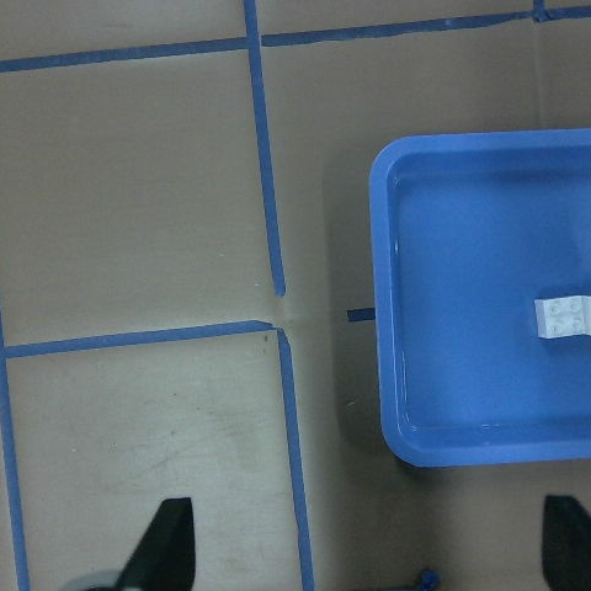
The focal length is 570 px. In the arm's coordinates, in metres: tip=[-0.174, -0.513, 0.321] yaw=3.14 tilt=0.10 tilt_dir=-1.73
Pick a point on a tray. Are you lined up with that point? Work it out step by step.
Tray: pixel (489, 222)
Going straight down, the gripper lands at: (335, 362)
Offset right in the picture ≈ 0.133 m
Offset up in the picture ≈ 0.119 m
Picture right, in the arm's axes = (cos(yaw), sin(yaw)) = (cos(3.14), sin(3.14)) = (-1.000, 0.002)
Picture up, in the arm's axes = (-sin(yaw), cos(yaw)) = (-0.002, -1.000)
Move = offset right * picture right + offset up * picture up = 0.133 * (-1.000, 0.002) + 0.119 * (-0.002, -1.000) = (-0.133, -0.119) m
New position = tip + move = (-0.174, -0.513) + (-0.133, -0.119) = (-0.307, -0.632) m
Distance to move = sqrt((-0.133)^2 + (-0.119)^2) = 0.178 m
Lined up (within 0.02 m)? 0.178 >= 0.02, so no
